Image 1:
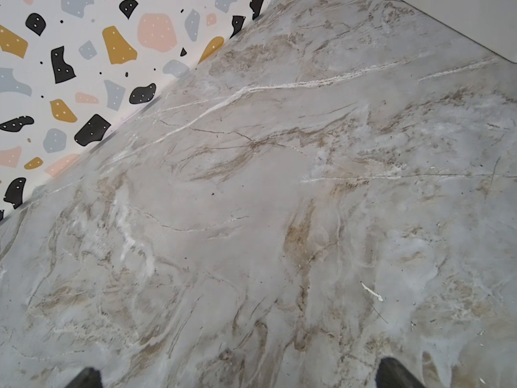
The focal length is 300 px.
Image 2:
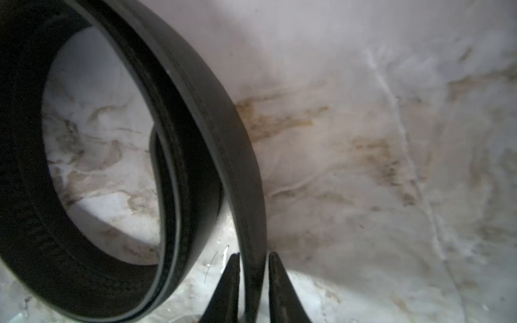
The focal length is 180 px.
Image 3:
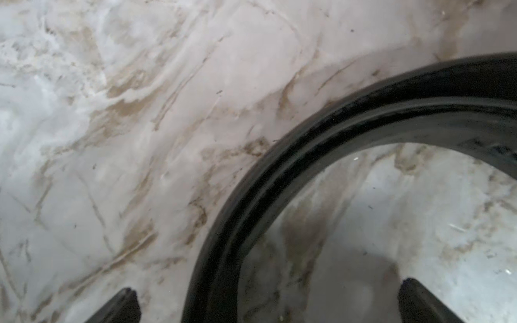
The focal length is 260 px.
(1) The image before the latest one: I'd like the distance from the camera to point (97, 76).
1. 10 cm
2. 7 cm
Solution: 1. 10 cm
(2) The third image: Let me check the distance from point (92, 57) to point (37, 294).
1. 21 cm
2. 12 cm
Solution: 2. 12 cm
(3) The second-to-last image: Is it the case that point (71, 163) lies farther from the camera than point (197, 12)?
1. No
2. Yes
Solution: 2. Yes
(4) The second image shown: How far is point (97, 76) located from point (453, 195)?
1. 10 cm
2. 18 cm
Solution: 2. 18 cm
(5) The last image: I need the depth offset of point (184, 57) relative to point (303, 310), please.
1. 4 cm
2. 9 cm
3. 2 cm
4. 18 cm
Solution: 3. 2 cm
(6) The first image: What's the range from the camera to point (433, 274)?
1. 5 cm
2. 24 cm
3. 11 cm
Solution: 2. 24 cm
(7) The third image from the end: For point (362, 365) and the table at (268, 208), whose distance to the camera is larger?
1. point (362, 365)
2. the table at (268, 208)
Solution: 2. the table at (268, 208)
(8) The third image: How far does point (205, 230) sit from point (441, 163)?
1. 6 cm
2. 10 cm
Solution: 2. 10 cm
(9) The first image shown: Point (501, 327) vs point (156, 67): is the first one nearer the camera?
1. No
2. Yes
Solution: 2. Yes
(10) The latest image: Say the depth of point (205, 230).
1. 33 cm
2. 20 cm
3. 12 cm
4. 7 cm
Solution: 3. 12 cm
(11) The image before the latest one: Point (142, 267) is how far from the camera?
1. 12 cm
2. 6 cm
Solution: 1. 12 cm
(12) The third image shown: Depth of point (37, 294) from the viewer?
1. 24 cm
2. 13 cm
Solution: 2. 13 cm
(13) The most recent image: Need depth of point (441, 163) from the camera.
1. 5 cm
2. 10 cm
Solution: 2. 10 cm
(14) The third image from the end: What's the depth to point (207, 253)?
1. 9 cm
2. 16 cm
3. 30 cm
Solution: 3. 30 cm
